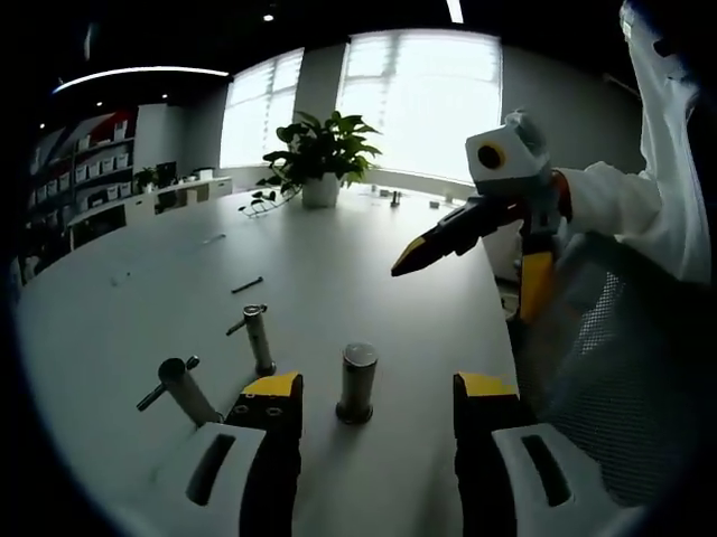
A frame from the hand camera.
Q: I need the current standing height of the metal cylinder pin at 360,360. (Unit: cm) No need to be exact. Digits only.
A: 6
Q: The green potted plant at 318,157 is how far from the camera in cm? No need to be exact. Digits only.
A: 70
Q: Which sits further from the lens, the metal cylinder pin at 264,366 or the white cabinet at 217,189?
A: white cabinet
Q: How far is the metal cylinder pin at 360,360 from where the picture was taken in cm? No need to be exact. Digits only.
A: 12
